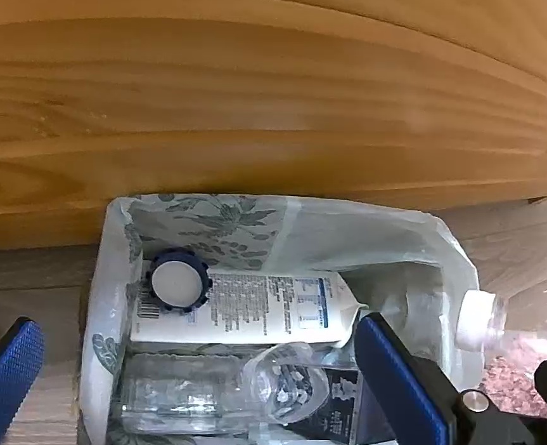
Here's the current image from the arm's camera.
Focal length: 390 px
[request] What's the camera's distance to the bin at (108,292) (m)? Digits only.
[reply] 0.199
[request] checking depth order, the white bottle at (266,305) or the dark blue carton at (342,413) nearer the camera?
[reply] dark blue carton
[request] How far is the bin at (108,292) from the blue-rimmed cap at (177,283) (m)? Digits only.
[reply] 0.113
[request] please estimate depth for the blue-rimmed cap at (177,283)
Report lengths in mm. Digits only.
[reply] 310
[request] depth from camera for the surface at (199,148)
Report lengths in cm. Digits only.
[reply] 18.0
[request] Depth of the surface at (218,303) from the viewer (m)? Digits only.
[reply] 0.321
